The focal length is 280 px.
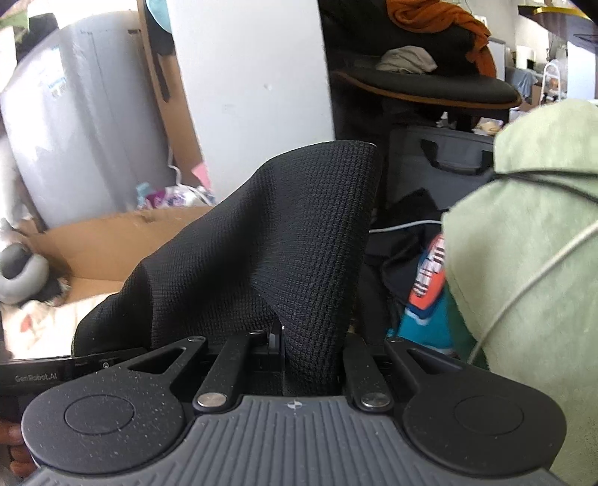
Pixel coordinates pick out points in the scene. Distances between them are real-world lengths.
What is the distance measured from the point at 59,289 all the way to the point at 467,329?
108.6cm

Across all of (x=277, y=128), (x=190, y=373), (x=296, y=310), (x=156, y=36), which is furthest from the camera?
(x=156, y=36)

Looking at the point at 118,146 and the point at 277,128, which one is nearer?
the point at 277,128

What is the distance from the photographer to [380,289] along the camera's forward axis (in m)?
0.504

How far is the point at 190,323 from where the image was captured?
0.486ft

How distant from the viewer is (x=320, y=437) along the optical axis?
45 millimetres

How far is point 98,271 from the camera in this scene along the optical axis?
73.5 centimetres

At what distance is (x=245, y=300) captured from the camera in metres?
0.141

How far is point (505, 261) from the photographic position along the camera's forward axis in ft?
0.478

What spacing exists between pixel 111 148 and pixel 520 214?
0.811 meters

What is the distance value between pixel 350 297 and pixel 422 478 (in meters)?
0.067

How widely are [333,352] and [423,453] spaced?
50mm

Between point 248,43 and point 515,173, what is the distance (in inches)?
15.98

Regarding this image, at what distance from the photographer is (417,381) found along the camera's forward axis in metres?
0.061

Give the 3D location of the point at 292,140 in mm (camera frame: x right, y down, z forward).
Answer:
(-10, -193, 442)

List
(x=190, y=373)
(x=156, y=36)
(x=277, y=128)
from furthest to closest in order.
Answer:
(x=156, y=36)
(x=277, y=128)
(x=190, y=373)

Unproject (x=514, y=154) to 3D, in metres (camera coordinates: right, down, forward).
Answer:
(0.157, -0.073, 0.147)

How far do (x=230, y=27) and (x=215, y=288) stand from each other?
1.367ft

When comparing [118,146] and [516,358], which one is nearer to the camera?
[516,358]

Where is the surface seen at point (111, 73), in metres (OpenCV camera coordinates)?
(-0.510, -0.499, 0.510)

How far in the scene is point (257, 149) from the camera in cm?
45.6

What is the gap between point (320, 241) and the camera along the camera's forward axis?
0.334 feet

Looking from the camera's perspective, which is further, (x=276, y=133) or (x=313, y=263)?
(x=276, y=133)
